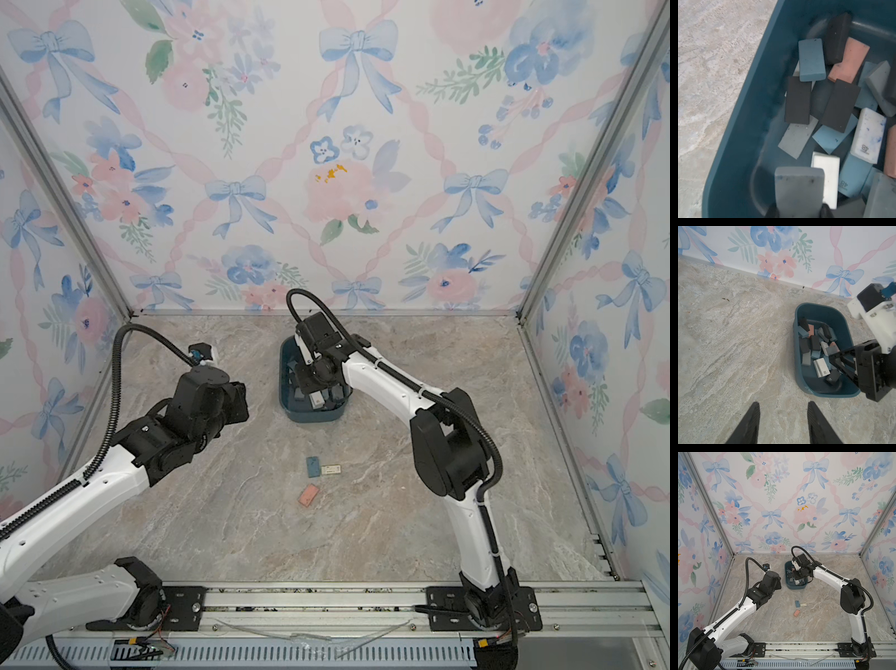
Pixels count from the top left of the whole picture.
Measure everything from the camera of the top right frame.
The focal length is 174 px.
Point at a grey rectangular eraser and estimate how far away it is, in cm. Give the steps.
Pixel: (799, 187)
Edges: (779, 213), (819, 213)
Span in pixels = 819 - 779 = 40 px
Physical span: about 2.0 cm
Distance from the camera = focal length * physical span / span in pixels = 174 * 2.0 / 40 = 8.7 cm
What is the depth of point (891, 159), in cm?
15.4
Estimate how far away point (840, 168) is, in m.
0.175
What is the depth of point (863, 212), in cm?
15.6
